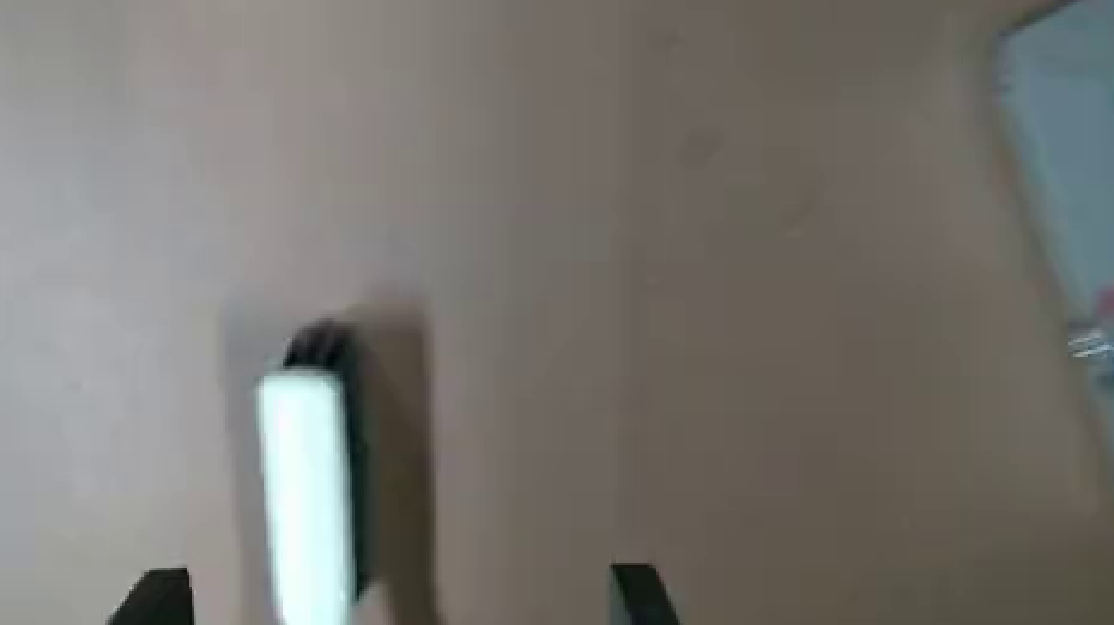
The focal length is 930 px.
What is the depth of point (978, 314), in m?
0.417
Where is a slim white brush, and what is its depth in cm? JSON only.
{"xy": [303, 427], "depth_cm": 42.2}
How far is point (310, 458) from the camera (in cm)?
42.7
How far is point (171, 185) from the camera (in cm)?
45.7
